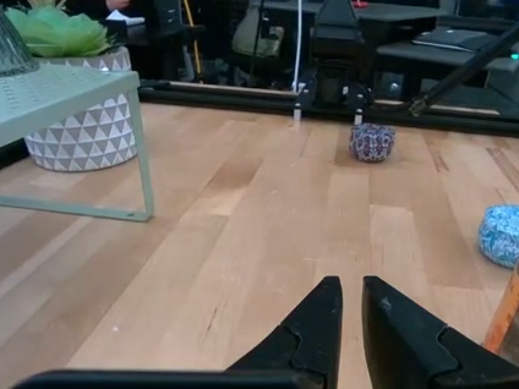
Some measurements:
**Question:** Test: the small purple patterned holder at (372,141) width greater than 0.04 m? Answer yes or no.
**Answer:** Yes.

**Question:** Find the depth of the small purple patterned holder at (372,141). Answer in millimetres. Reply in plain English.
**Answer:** The small purple patterned holder at (372,141) has a depth from the camera of 525 mm.

